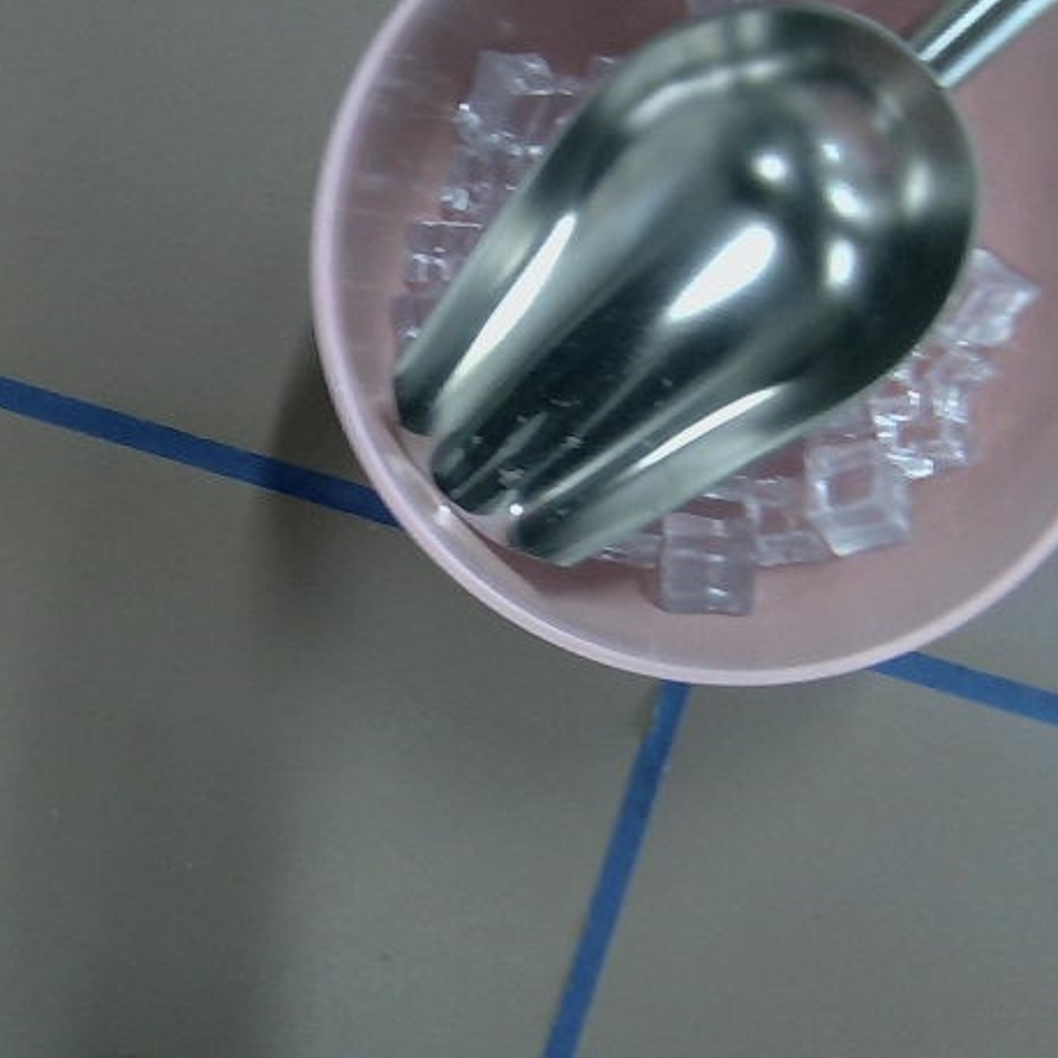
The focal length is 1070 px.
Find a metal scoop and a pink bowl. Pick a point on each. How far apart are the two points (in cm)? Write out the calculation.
Metal scoop: at (738, 236), depth ~ 26.8 cm
Pink bowl: at (1040, 105), depth ~ 27.5 cm
Offset in the image plane ~ 8.9 cm
Depth offset = 27.5 - 26.8 = 0.7 cm
Total distance = sqrt(offset in the image plane**2 + depth offset**2) = sqrt(8.9**2 + 0.7**2) = 8.9 cm
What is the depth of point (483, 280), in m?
0.272
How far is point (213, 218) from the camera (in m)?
0.345
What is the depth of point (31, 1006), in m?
0.346
